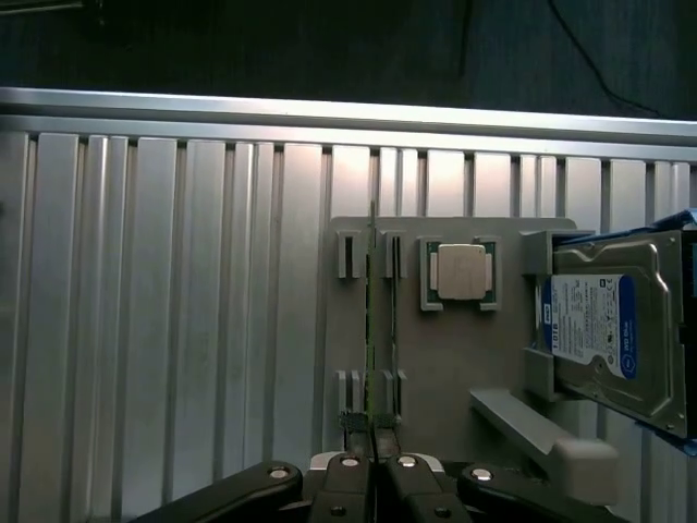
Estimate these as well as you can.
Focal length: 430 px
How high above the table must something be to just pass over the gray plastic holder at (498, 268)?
around 2.0 centimeters
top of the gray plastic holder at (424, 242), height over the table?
around 2.0 centimeters
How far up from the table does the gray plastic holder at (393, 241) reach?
around 3.5 centimeters
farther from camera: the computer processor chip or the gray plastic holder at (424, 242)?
the gray plastic holder
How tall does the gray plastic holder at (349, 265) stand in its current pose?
around 3.0 centimeters
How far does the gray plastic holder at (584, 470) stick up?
around 14.5 centimeters
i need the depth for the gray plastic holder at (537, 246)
around 32.8 centimeters
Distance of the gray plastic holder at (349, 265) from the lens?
around 33.3 centimeters
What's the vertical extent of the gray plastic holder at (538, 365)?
around 4.6 centimeters
